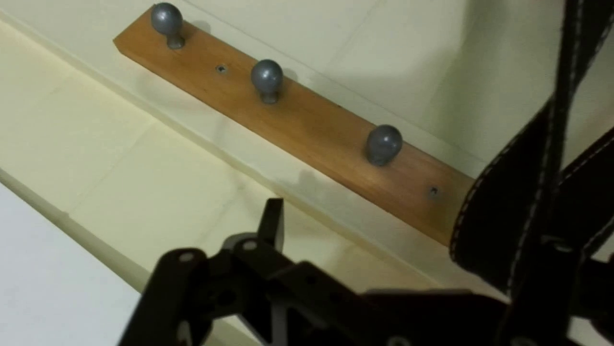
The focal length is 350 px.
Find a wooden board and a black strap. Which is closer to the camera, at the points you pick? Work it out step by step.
Wooden board: pixel (305, 124), depth ≈ 23.1 cm
Black strap: pixel (538, 192), depth ≈ 11.9 cm
Compare the depths: 11.9 < 23.1
Answer: black strap
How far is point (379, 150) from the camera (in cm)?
19.6
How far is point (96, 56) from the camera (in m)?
0.267
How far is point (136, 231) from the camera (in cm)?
23.5
